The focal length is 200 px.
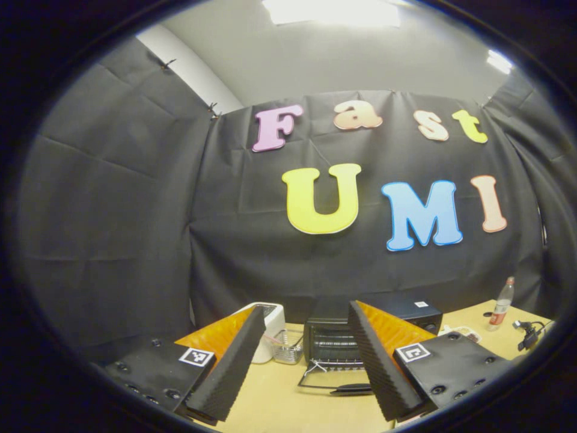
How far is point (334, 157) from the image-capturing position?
85.8 cm

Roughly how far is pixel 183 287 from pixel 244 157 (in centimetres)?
84.6

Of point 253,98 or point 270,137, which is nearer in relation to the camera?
point 270,137

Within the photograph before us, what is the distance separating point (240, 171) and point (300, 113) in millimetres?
546

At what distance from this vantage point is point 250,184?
0.950m

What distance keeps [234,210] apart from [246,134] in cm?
56.5

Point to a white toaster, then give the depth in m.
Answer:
(271, 330), 0.474 m

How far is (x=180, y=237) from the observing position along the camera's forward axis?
0.854 m

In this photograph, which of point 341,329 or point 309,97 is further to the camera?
point 309,97

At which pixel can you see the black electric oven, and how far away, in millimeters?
(336, 340), 448 millimeters

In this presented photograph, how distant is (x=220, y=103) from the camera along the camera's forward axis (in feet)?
6.600

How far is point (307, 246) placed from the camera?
2.553ft

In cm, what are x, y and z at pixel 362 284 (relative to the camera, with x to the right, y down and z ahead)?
(29.3, 30.6, 68.1)

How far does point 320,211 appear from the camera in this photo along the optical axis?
0.818 meters

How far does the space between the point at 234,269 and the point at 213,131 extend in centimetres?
103.6

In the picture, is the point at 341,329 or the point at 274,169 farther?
the point at 274,169

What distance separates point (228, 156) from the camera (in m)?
1.059

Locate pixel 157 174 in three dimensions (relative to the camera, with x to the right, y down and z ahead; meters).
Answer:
(-0.656, -0.238, 0.779)

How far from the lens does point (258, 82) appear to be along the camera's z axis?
2.102 metres
